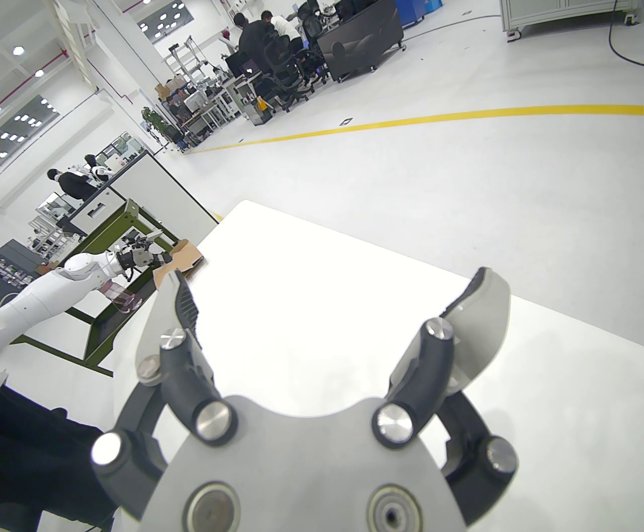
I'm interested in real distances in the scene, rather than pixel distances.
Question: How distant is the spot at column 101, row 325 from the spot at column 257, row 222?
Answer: Approx. 1010 millimeters.

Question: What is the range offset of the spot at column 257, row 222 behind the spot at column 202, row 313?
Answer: Approx. 130 millimeters.

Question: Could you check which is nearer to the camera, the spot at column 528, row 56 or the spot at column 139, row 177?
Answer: The spot at column 139, row 177.

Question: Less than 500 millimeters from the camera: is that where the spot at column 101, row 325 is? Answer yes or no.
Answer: No.

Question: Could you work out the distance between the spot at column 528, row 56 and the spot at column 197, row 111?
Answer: Approx. 5570 millimeters.

